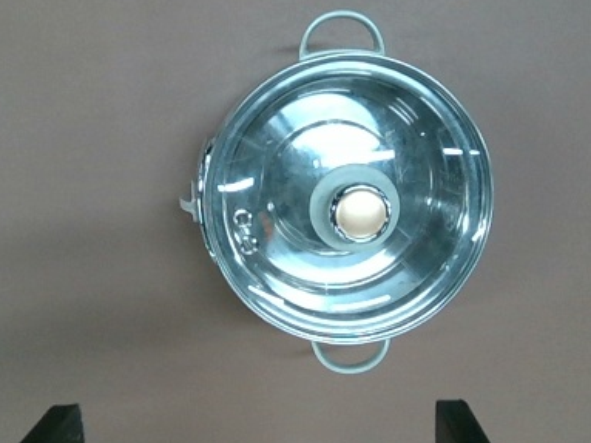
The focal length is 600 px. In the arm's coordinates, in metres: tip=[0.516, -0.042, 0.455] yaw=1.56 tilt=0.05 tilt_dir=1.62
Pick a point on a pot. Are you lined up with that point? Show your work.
Pot: at (338, 204)
Where the gripper would land: (262, 210)
Error right in the image ≈ 0.057 m
Error up in the image ≈ 0.021 m
Image right, in the arm's axes = (cos(yaw), sin(yaw)) = (cos(1.56), sin(1.56)) = (0.011, 1.000)
Image up, in the arm's axes = (-sin(yaw), cos(yaw)) = (-1.000, 0.011)
Move = error right * image right + error up * image up = 0.057 * (0.011, 1.000) + 0.021 * (-1.000, 0.011) = (-0.020, 0.057) m
Target = tip + move = (0.516, -0.042) + (-0.020, 0.057) = (0.496, 0.015) m
Distance to move = sqrt((-0.020)^2 + 0.057^2) = 0.060 m
Lined up (within 0.02 m)? 0.060 >= 0.02, so no
